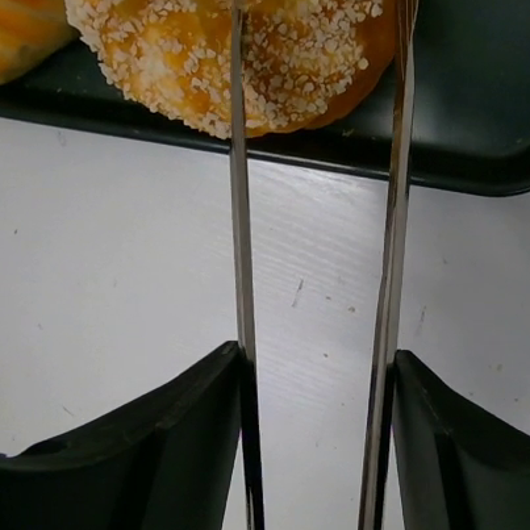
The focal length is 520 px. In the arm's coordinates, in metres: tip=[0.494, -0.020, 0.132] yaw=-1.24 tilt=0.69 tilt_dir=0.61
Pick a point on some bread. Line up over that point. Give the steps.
Bread: at (1, 24)
Where the gripper would land: (374, 282)
Offset right in the image: about -0.165 m
Offset up in the image: about 0.117 m
Image right, in the arm's axes = (cos(yaw), sin(yaw)) = (cos(-1.24), sin(-1.24)) = (0.325, -0.946)
Image up, in the arm's axes = (-sin(yaw), cos(yaw)) = (0.946, 0.325)
Move = offset right * image right + offset up * image up = -0.165 * (0.325, -0.946) + 0.117 * (0.946, 0.325) = (0.057, 0.194) m
New position = tip + move = (0.494, -0.020) + (0.057, 0.194) = (0.551, 0.174) m
Length of the move = sqrt(0.057^2 + 0.194^2) = 0.202 m
Lined up to begin with (within 0.02 m)? 0.202 >= 0.02, so no
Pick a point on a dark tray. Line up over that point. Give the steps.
Dark tray: at (518, 53)
Where the gripper would land: (374, 282)
Offset right in the image: about 0.059 m
Offset up in the image: about 0.101 m
Image right, in the arm's axes = (cos(yaw), sin(yaw)) = (cos(-1.24), sin(-1.24)) = (0.325, -0.946)
Image up, in the arm's axes = (-sin(yaw), cos(yaw)) = (0.946, 0.325)
Move = offset right * image right + offset up * image up = 0.059 * (0.325, -0.946) + 0.101 * (0.946, 0.325) = (0.115, -0.023) m
New position = tip + move = (0.494, -0.020) + (0.115, -0.023) = (0.609, -0.043) m
Length of the move = sqrt(0.115^2 + (-0.023)^2) = 0.117 m
Lined up to begin with (within 0.02 m)? 0.117 >= 0.02, so no
